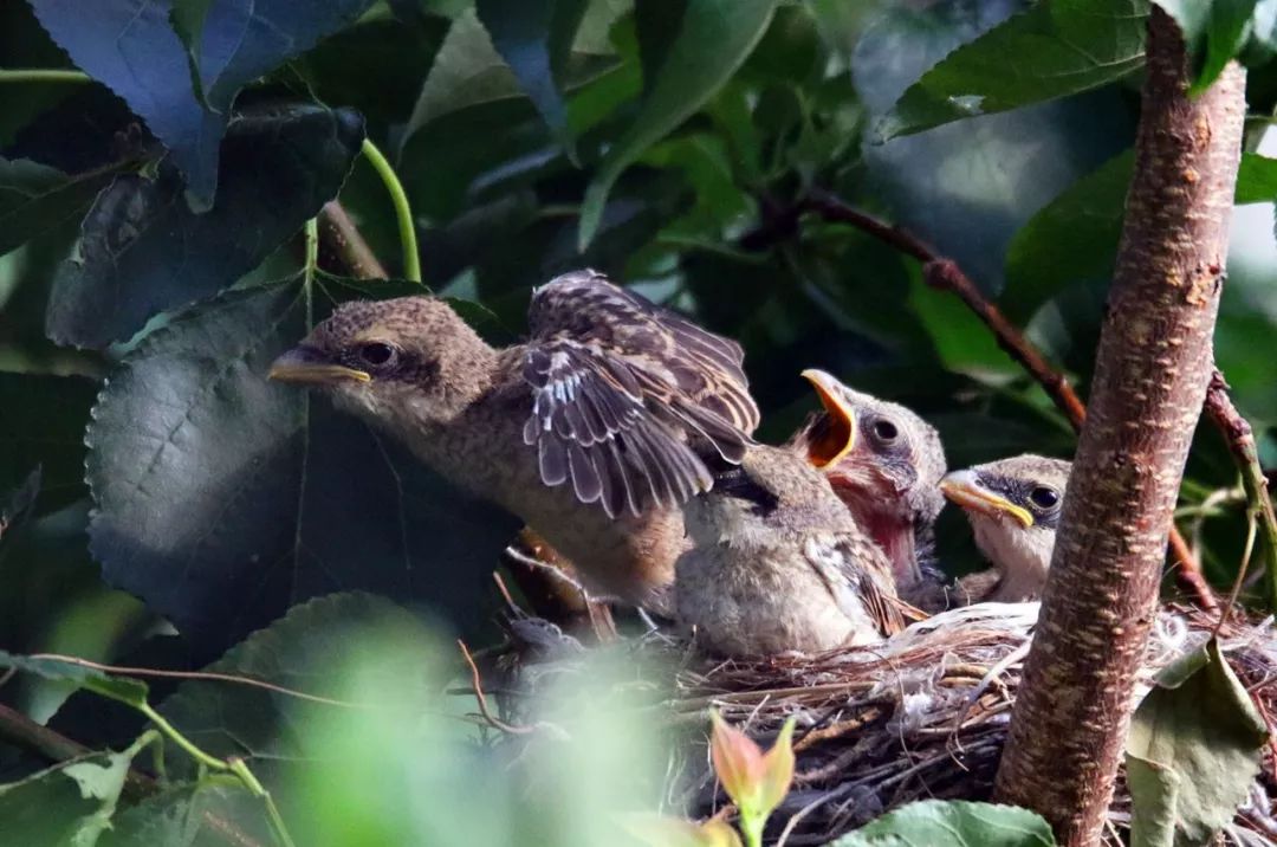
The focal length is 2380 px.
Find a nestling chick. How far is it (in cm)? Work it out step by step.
Location: (551, 413)
Edge pixels: (305, 340), (738, 459)
Size in pixels = √((738 - 305)² + (459 - 340)²) = 449 px
Real size ≈ 9.4 cm
Distance = focal length · real size / size in pixels = 2380 · 9.4 / 449 = 49.8 cm
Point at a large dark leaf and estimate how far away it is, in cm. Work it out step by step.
Location: (265, 485)
Edge pixels: (96, 409), (483, 589)
Size in pixels = √((483 - 96)² + (589 - 409)²) = 427 px
Real size ≈ 8.2 cm
Distance = focal length · real size / size in pixels = 2380 · 8.2 / 427 = 45.7 cm
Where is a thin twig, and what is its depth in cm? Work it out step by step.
Location: (1003, 335)
Edge pixels: (818, 193), (1275, 588)
Size in pixels = √((1275 - 818)² + (588 - 193)²) = 604 px
Real size ≈ 12.6 cm
Distance = focal length · real size / size in pixels = 2380 · 12.6 / 604 = 49.6 cm
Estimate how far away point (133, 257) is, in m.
0.449
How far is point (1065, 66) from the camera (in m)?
0.398
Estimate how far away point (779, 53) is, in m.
0.532
